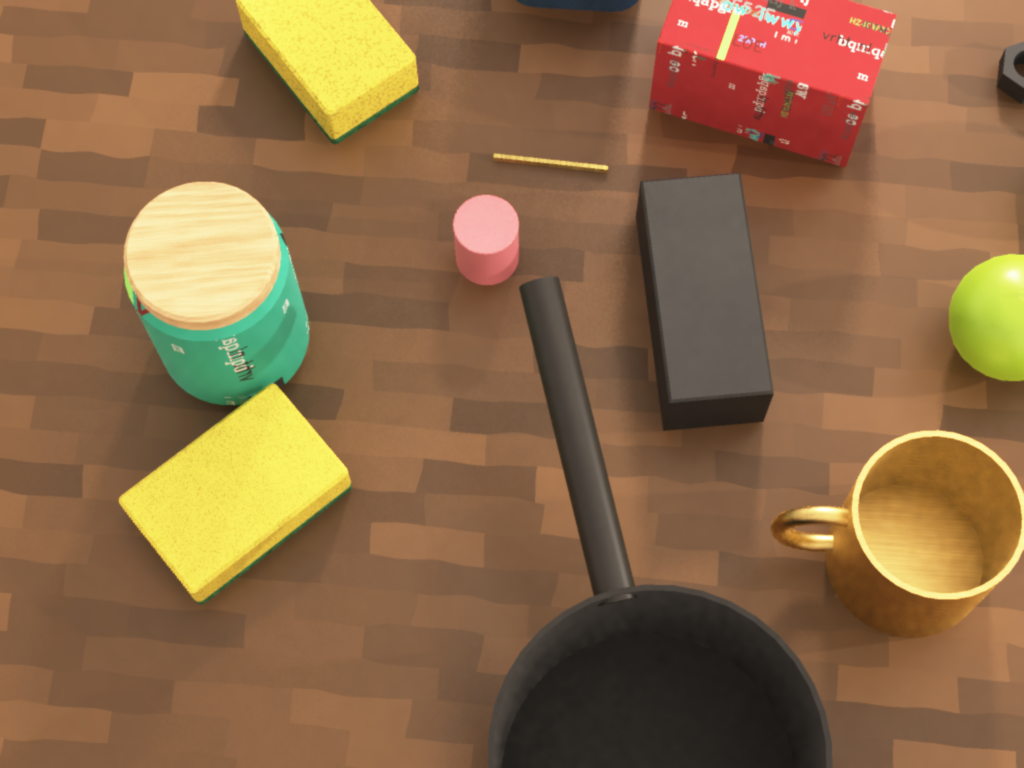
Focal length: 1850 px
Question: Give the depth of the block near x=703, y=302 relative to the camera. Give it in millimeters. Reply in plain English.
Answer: I'd estimate 1041 mm.

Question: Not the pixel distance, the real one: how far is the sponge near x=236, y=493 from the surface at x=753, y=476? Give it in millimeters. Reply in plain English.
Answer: That's roughly 293 mm.

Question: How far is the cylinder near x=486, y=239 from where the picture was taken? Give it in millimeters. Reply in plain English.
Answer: The depth is 1061 mm.

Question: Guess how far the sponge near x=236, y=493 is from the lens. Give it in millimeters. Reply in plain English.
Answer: 1026 mm.

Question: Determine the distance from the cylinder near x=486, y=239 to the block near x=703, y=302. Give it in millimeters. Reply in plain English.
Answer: Close to 129 mm.

